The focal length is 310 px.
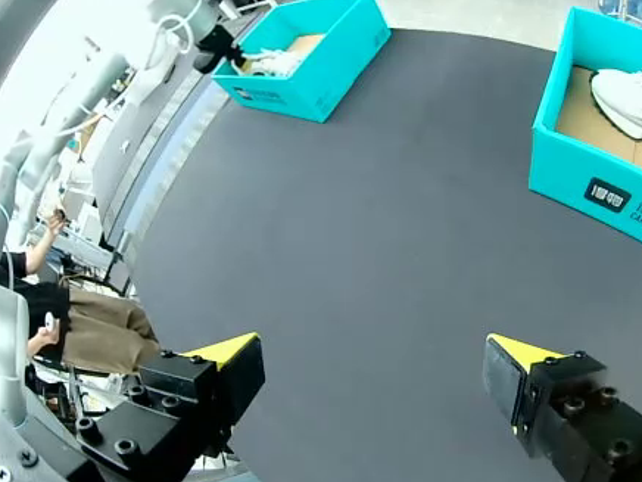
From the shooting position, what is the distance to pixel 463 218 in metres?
0.41

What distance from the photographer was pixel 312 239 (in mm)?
535

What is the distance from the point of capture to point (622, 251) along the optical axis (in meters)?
0.26

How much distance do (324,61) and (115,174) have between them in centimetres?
145.6

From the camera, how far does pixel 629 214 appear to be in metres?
0.23

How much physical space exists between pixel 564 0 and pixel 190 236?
2.57 m

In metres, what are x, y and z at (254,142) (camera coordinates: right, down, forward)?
(-0.172, -0.240, 0.730)

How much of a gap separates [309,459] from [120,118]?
8.510 ft

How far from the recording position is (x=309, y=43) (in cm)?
77.3

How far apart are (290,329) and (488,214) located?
35.8cm

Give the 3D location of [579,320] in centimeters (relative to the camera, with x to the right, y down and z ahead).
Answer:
(31.6, 10.7, 27.8)

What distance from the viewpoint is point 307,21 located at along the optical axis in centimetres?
72.9

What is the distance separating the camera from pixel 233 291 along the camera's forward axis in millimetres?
602

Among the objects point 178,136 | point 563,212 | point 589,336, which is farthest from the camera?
point 178,136

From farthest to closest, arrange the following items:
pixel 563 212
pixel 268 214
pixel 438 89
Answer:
1. pixel 268 214
2. pixel 438 89
3. pixel 563 212

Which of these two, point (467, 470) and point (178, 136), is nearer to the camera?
point (467, 470)

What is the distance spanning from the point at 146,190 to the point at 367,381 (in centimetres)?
126.7

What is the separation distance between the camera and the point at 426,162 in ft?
1.53

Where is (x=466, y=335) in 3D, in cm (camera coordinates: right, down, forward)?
(18.3, 12.5, 35.7)

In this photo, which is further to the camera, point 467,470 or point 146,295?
point 146,295

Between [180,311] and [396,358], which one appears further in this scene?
[180,311]

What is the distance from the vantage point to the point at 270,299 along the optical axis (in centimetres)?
54.5

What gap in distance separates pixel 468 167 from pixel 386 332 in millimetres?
277
